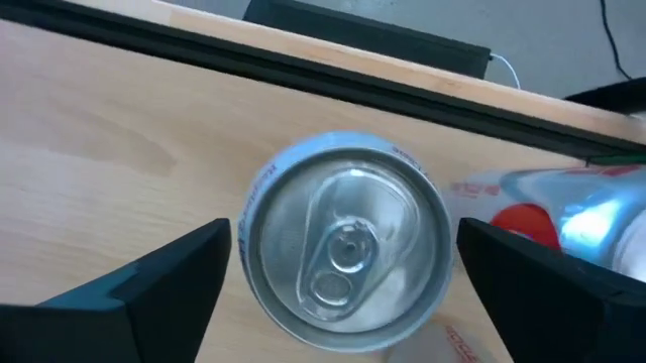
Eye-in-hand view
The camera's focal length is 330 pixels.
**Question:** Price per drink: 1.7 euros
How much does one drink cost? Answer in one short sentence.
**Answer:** One drink costs 1.7 euros.

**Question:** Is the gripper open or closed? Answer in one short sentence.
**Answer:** The gripper is open, with its two fingers apart.

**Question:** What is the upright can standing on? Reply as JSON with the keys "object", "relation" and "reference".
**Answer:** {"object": "upright can", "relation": "on", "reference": "light wooden surface"}

**Question:** In a straight line, how far is the pink-and-silver can seen at <348, 247> from the fingertips in inches? Answer in a sentence.
**Answer:** The separation between the fingertips and the pink-and-silver can seen at <348, 247> measures 0.7 inches.

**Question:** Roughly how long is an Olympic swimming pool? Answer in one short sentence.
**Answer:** An Olympic swimming pool is 50 metres long.

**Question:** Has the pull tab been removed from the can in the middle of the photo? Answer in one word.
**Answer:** No

